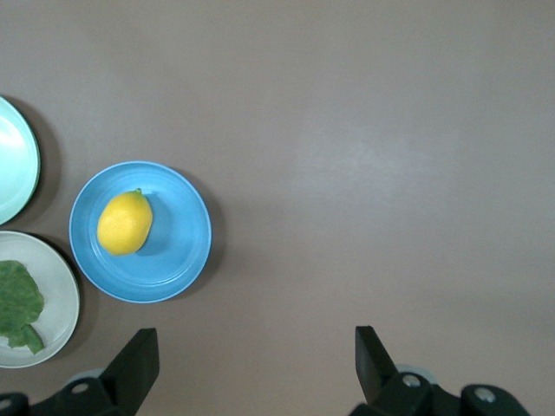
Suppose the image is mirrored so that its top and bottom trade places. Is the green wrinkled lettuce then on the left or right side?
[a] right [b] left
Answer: b
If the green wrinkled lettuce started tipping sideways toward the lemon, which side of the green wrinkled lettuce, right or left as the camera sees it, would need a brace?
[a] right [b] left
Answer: a
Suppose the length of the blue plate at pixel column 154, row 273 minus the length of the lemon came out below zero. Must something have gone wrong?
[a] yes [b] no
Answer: a
